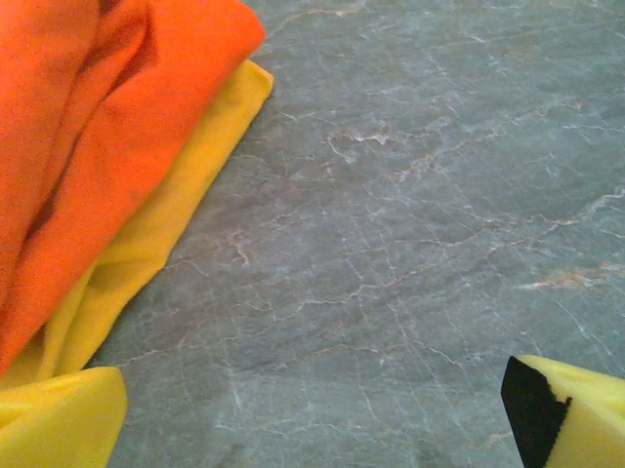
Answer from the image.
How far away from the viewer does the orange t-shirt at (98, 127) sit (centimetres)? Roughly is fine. 16 cm.
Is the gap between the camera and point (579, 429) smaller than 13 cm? Yes.
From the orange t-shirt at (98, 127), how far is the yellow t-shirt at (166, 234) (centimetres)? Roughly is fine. 6 cm.
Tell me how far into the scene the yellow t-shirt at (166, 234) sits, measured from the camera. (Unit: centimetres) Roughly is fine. 19 cm.
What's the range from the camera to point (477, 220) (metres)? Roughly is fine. 0.19 m.
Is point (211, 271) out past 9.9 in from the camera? No.
